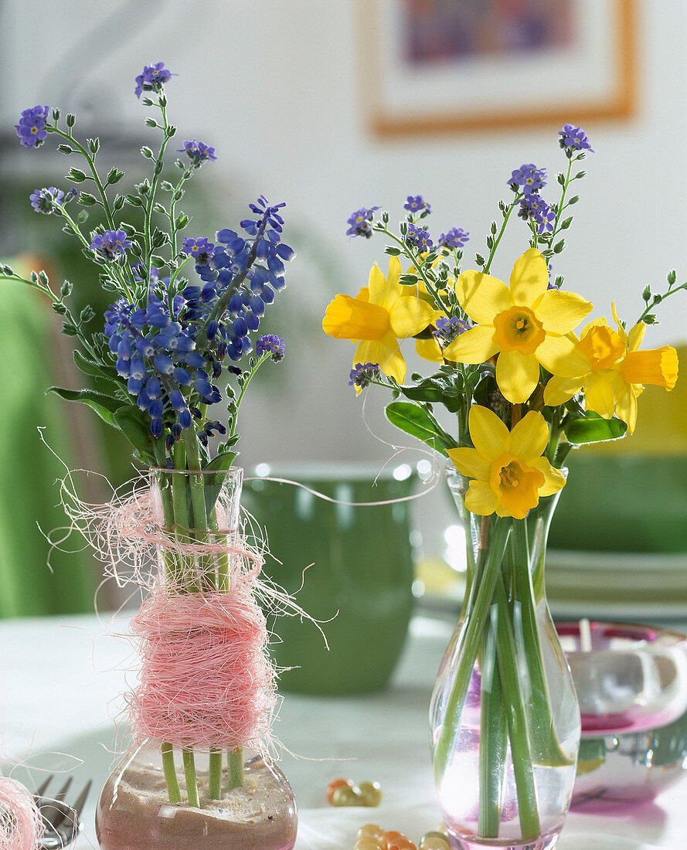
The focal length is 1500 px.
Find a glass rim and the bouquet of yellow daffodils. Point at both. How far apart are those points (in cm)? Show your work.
Glass rim: at (195, 470), depth ~ 55.8 cm
Bouquet of yellow daffodils: at (501, 470), depth ~ 56.2 cm
Difference across the image ~ 11.4 cm
Depth difference = 56.2 - 55.8 = 0.4 cm
Total distance = sqrt(difference across the image**2 + depth difference**2) = sqrt(11.4**2 + 0.4**2) = 11.4 cm
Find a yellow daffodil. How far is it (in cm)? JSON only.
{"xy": [520, 326], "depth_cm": 56.3}
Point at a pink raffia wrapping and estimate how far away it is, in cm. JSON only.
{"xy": [188, 626], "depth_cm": 56.6}
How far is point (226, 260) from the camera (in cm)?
55.8
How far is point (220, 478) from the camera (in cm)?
55.9
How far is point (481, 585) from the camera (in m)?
0.589
